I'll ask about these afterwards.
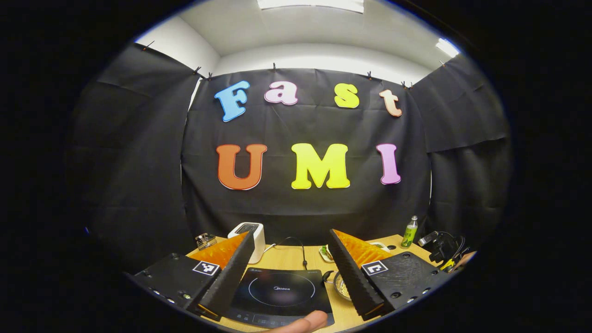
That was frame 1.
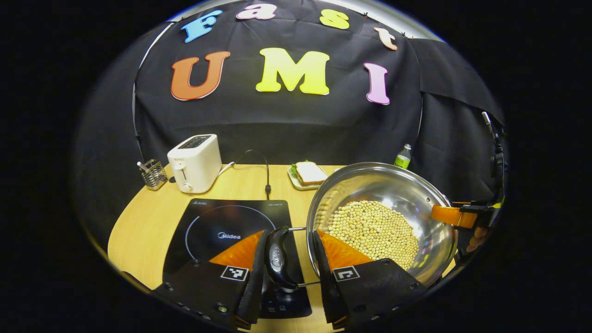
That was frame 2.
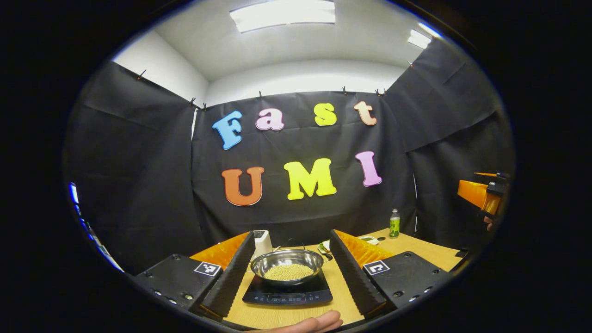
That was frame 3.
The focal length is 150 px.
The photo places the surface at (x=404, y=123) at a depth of 96.5 centimeters.
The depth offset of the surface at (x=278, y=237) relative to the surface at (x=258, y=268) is 49.6 centimeters.
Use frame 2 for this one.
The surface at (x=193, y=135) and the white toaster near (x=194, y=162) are 33.7 centimeters apart.
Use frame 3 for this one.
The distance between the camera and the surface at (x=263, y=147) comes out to 106.8 centimeters.
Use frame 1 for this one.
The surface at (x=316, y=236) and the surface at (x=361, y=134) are 77.1 centimeters apart.
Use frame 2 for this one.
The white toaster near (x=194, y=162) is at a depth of 35.0 centimeters.
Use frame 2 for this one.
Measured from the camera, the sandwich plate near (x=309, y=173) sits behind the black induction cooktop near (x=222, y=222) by 24.8 centimeters.
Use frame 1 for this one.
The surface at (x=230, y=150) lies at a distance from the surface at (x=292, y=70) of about 85.6 centimeters.
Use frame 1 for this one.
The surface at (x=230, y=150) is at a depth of 80.7 centimeters.
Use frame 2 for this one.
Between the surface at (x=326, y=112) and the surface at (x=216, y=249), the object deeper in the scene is the surface at (x=326, y=112).
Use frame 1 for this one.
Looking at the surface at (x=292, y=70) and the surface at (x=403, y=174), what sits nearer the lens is the surface at (x=403, y=174).
